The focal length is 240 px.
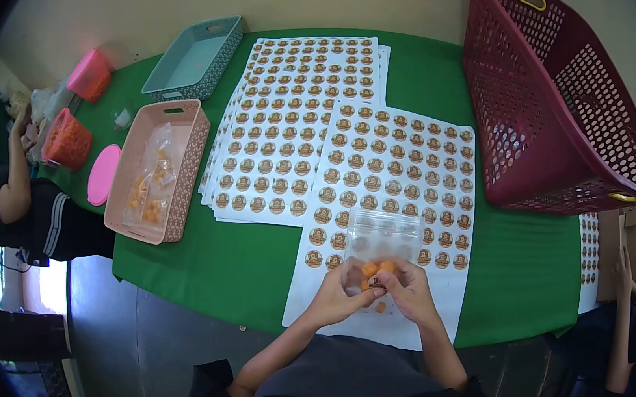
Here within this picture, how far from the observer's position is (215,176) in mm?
478

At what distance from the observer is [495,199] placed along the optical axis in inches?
14.56

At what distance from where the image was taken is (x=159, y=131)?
52.0 centimetres

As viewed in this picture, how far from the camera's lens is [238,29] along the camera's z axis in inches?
22.80

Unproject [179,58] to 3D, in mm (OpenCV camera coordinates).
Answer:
(-474, -466, 615)

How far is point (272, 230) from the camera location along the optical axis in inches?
17.36

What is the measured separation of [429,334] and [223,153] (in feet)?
1.65

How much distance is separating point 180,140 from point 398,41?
2.095 ft

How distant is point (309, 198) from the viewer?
44.7 centimetres

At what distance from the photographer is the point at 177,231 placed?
0.44 meters

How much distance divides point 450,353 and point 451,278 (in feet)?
0.50

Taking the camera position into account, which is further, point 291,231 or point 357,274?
point 291,231

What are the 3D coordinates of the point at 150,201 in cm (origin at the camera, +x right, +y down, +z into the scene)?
(-39.1, 0.8, 46.5)

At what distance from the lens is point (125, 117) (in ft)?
1.79

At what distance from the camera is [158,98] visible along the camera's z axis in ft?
1.74

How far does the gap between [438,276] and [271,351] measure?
1.023ft

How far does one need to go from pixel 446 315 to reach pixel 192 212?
0.54 m

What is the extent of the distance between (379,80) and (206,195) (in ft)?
1.52

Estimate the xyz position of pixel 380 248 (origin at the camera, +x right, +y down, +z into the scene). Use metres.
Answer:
(0.108, 0.089, 0.409)

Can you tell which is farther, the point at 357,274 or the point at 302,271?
the point at 302,271
